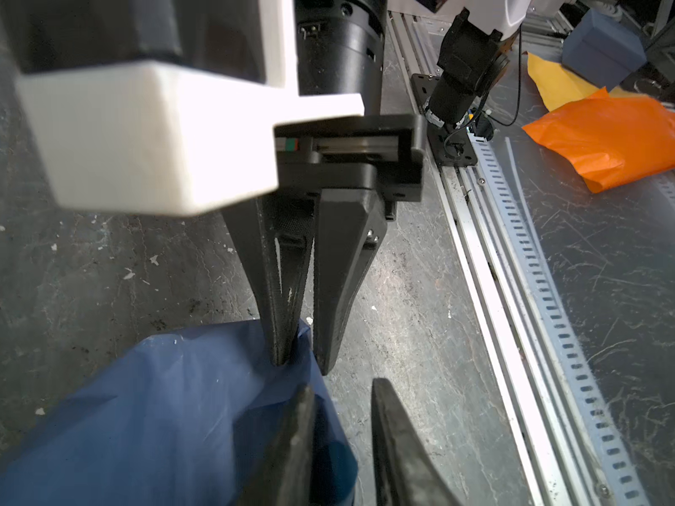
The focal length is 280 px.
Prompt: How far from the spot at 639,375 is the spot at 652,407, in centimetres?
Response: About 3.2 cm.

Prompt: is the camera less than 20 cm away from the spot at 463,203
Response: Nope.

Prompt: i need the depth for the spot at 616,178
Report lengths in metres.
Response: About 0.454 m.

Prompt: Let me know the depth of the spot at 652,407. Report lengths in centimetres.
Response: About 32.6 cm.

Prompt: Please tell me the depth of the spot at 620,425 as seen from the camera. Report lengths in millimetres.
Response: About 310 mm.

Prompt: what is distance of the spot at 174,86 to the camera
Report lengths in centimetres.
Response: About 3.9 cm.

